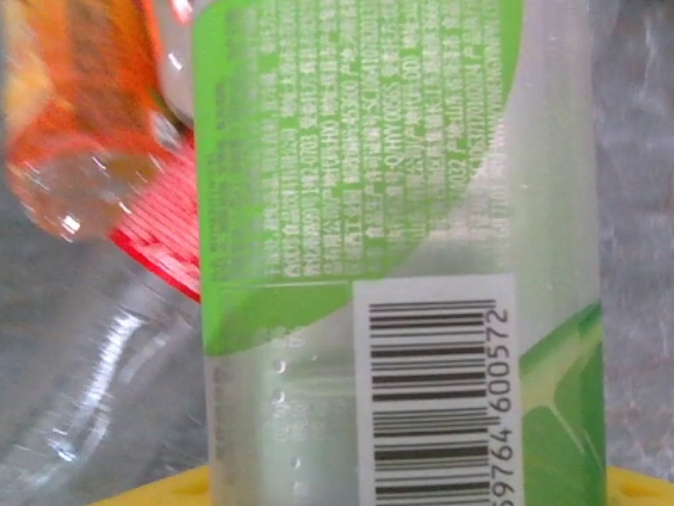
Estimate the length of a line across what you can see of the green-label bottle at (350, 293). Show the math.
Actual size ~ 4.9 cm
Edge pixels: (202, 298), (599, 285)
Size in pixels = sqrt((599 - 202)**2 + (298 - 285)**2) = 397 px
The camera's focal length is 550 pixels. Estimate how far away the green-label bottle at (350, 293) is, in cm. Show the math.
Distance from the camera = focal length * actual size / size in pixels = 550 * 4.9 / 397 = 6.8 cm
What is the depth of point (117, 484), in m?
0.210
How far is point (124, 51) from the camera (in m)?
0.210
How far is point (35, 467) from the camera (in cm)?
21.7
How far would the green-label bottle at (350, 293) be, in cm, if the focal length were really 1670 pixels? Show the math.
Distance from the camera = focal length * actual size / size in pixels = 1670 * 4.9 / 397 = 20.6 cm
